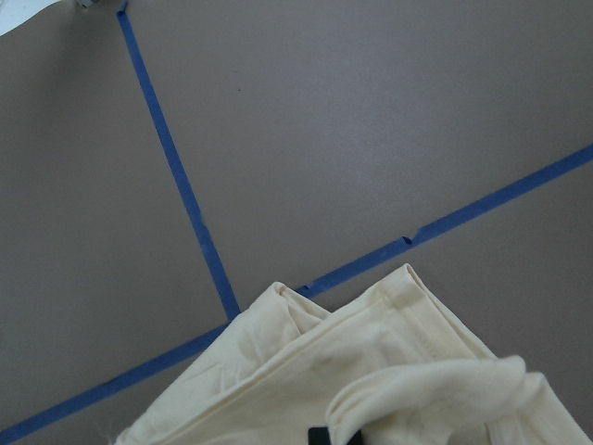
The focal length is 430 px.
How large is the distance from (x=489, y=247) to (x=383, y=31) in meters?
0.205

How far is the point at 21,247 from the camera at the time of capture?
347 millimetres

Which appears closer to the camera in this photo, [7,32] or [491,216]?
[491,216]

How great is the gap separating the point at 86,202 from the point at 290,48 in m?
0.217

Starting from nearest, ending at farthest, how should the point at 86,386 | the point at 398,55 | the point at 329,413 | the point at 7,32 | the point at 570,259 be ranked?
the point at 329,413 < the point at 570,259 < the point at 86,386 < the point at 398,55 < the point at 7,32

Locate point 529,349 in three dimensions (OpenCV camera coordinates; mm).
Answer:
(137, 76, 252)

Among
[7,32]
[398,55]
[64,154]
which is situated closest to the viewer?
[398,55]

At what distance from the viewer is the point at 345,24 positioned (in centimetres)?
37.7

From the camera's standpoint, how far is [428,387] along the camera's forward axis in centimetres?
24.1

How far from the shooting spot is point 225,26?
1.320 feet

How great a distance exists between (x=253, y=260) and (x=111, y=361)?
0.119 m

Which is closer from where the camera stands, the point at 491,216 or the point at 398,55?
the point at 491,216

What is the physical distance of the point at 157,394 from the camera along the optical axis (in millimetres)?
282

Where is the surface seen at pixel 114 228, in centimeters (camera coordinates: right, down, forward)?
(-14.4, 0.6, 33.8)

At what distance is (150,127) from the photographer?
0.371 meters

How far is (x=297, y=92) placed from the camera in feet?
1.172

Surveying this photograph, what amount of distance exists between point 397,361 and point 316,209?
11.7cm

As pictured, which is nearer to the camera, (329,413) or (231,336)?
(329,413)

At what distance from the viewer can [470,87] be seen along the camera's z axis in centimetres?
32.9

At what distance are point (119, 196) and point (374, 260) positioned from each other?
211 mm

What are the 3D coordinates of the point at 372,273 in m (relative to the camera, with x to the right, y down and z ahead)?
(0.050, 0.035, 0.286)

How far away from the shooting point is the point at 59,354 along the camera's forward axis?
305 mm

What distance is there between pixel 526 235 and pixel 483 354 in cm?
8.5
